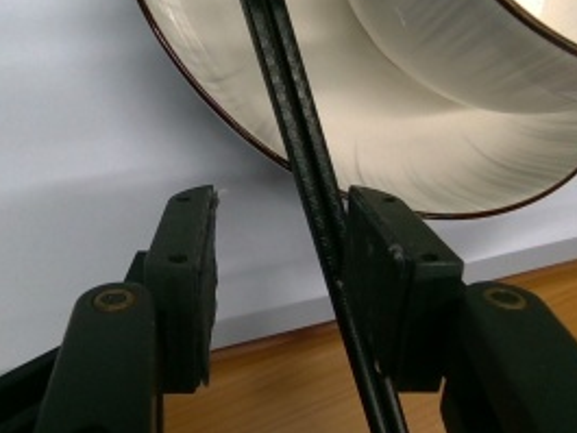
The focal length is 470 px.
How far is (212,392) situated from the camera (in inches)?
4.90

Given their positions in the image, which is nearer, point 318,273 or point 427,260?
point 427,260

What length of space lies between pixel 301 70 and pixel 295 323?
74mm

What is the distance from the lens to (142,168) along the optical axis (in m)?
0.133

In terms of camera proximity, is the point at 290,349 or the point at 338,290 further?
the point at 290,349

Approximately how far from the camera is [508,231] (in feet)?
0.586

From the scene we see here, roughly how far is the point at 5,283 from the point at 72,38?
72mm

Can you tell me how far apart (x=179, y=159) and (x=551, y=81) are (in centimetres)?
9.6

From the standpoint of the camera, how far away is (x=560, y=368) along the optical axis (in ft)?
0.193

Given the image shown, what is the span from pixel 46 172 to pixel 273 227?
6.6cm

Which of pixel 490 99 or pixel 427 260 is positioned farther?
pixel 490 99

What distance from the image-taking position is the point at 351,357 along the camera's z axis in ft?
0.324

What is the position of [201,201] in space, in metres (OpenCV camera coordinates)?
(-0.018, -0.003, 0.095)

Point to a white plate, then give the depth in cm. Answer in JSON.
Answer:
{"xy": [399, 151], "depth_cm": 15.9}

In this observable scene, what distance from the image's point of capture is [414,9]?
0.113 m

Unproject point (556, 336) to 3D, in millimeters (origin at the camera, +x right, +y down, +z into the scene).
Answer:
(35, 16, 65)

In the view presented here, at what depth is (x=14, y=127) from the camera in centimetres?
12.3

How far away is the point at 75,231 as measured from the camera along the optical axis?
0.124 metres
